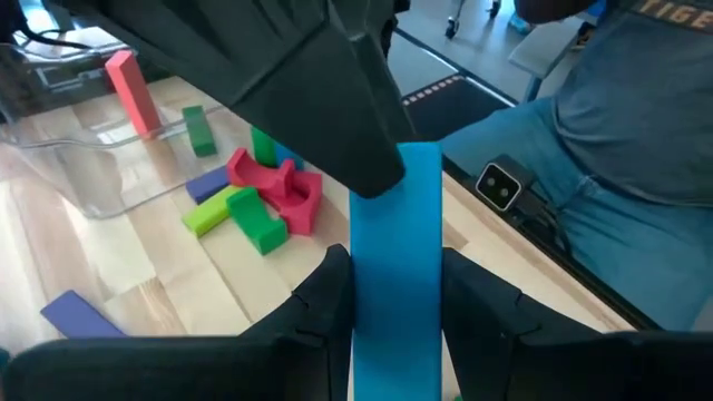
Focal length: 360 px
Supposing the image were spun a quarter turn twice, would the green block located at (265, 230) lie to the right or left of the blue bar block located at (394, 221)?
Right
In image pixels, stepping by dx = x of the blue bar block located at (394, 221) minus x of the green block located at (265, 230) moves you which way, right or left?
Right
If someone wrongly assumed the green block located at (265, 230) and the blue bar block located at (394, 221) were equally far from the camera, would they overestimate or underestimate how big the green block located at (265, 230) is compared with the blue bar block located at (394, 221)?
Underestimate
